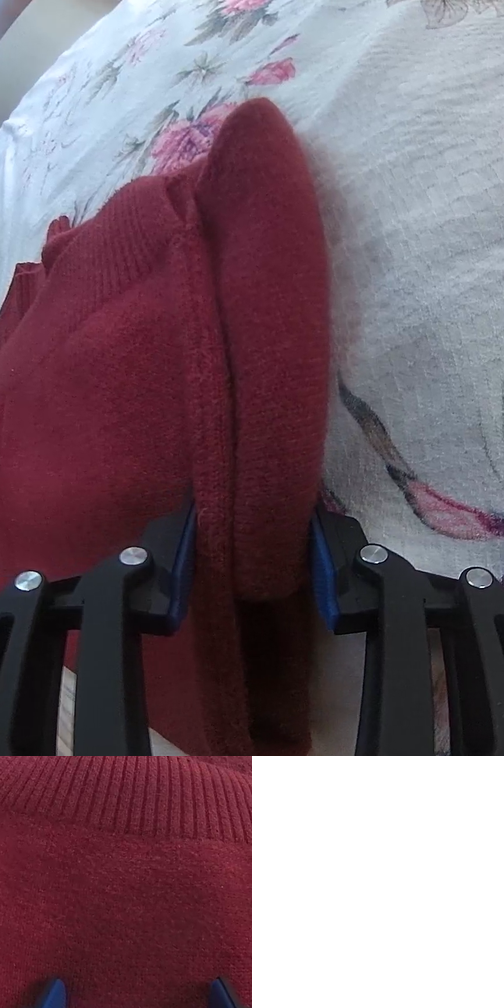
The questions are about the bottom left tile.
* **distance camera to the dark red knitted sweater located at (117, 903):** 12.6 cm
* **distance to the spot at (123, 813) minus distance to the spot at (171, 927):** 2.4 cm
* **depth reading for the spot at (125, 800):** 15.2 cm
* **the spot at (108, 930) distance to camera:** 12.2 cm
* **the dark red knitted sweater located at (117, 903) / the spot at (125, 800) distance:** 5.8 cm
* **the spot at (44, 902) observed depth:** 12.3 cm
* **camera-to-spot at (29, 813) distance:** 13.9 cm
* **sensor-to-spot at (88, 937) distance:** 12.0 cm
